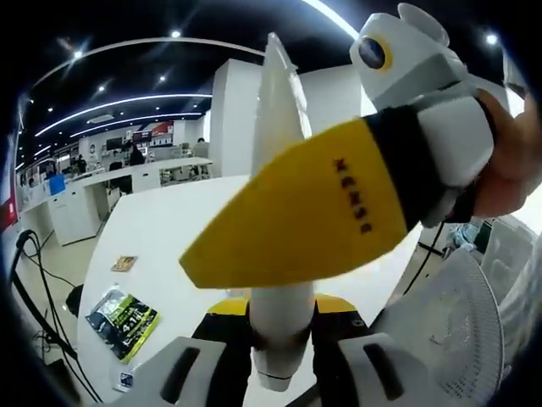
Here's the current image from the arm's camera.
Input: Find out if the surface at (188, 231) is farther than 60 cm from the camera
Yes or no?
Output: no
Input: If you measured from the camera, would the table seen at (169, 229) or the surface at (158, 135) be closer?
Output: the table seen at (169, 229)
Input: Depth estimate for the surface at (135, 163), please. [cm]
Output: around 249.3 cm
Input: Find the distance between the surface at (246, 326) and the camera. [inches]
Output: around 2.9 in
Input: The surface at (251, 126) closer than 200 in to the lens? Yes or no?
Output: yes
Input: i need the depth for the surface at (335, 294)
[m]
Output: around 0.291 m
